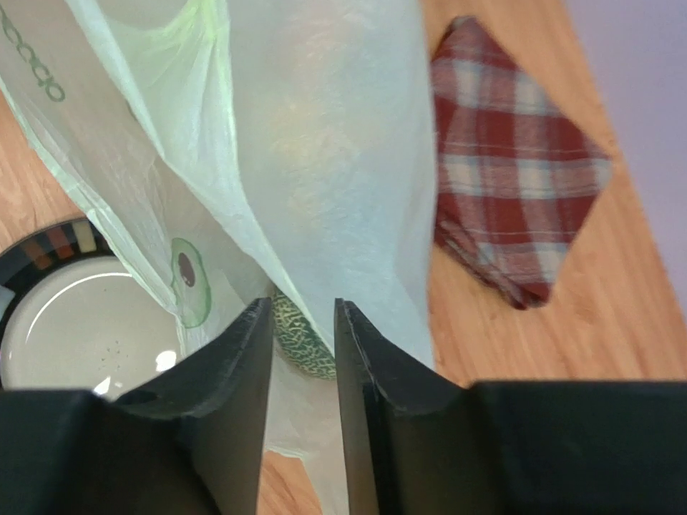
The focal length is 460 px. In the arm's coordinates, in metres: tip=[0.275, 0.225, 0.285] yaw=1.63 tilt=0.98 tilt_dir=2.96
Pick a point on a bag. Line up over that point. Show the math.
Bag: at (223, 116)
Spot straight below the gripper: (204, 292)
Error right in the picture ≈ -0.013 m (measured in the arm's xy plane; from this camera angle, the point appears right of the landing spot)
Error up in the picture ≈ 0.092 m
Picture right, in the arm's axes = (cos(yaw), sin(yaw)) = (cos(1.63), sin(1.63)) = (-0.059, 0.998)
Picture up, in the arm's axes = (-sin(yaw), cos(yaw)) = (-0.998, -0.059)
Move = error right · picture right + error up · picture up = -0.013 · (-0.059, 0.998) + 0.092 · (-0.998, -0.059) = (-0.091, -0.018) m
Goal = tip + move = (0.275, 0.225) + (-0.091, -0.018) = (0.184, 0.207) m
Length of the move = √((-0.091)² + (-0.018)²) = 0.093 m
Lined up before moving (within 0.02 m)? 0.093 ≥ 0.02, so no
